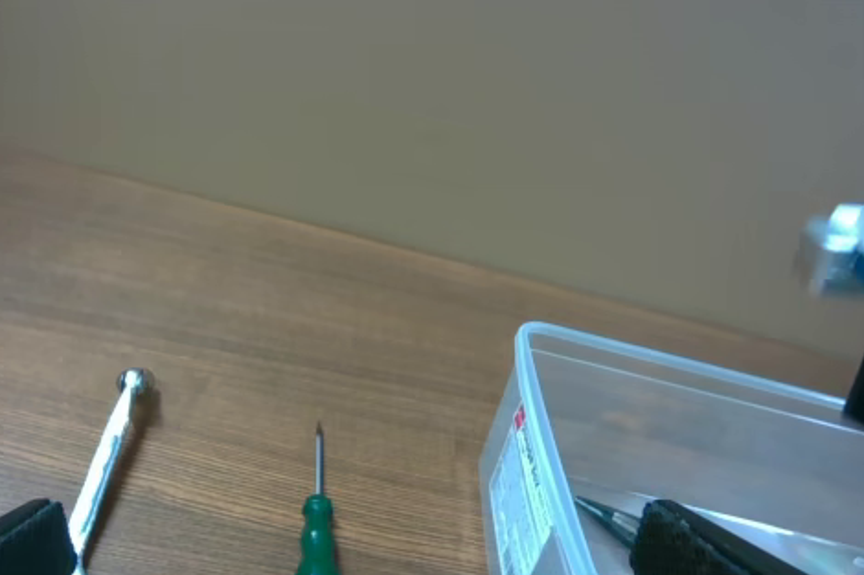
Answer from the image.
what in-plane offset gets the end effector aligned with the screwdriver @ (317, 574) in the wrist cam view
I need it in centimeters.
left by 1.8, down by 14.5
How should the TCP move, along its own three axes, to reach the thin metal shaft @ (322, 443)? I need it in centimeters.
left by 2.1, down by 14.9, forward by 21.2
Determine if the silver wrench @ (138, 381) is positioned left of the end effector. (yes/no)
Yes.
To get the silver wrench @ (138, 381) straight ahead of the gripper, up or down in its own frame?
down
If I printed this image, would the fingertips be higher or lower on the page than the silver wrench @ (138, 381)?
Lower.
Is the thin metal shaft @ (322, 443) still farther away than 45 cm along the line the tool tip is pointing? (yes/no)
No.
